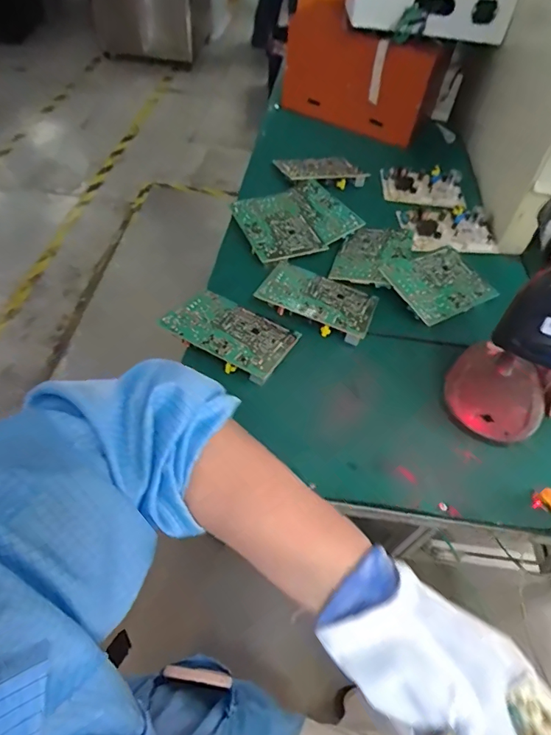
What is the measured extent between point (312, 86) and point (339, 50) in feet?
0.246

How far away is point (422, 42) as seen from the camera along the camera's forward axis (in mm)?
755

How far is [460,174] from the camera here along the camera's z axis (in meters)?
0.797

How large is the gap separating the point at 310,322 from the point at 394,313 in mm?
110

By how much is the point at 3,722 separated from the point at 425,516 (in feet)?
1.173

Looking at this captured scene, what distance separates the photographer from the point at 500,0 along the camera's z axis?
721 millimetres

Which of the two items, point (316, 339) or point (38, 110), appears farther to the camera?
point (38, 110)

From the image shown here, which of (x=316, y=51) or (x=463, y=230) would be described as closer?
(x=463, y=230)

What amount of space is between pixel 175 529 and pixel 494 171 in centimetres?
86.7

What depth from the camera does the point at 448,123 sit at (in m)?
0.947

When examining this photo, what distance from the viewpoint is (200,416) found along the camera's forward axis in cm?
30.1

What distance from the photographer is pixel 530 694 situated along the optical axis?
23.9cm

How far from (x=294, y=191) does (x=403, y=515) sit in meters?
0.507

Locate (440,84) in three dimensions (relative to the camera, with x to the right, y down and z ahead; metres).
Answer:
(0.328, -0.562, 0.901)

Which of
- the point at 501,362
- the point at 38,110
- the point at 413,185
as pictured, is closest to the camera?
the point at 501,362

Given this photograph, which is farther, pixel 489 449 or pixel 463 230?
pixel 463 230

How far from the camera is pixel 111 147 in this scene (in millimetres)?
2345

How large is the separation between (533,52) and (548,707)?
90.9cm

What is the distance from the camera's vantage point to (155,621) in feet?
3.762

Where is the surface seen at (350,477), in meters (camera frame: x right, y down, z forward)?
(0.073, 0.108, 0.445)

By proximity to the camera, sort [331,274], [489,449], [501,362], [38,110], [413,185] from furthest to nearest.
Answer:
[38,110] > [413,185] > [331,274] > [501,362] > [489,449]

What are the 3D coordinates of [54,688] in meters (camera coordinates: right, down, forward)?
(-0.093, 0.135, 0.191)

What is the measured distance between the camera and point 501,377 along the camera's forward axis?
51.5 centimetres
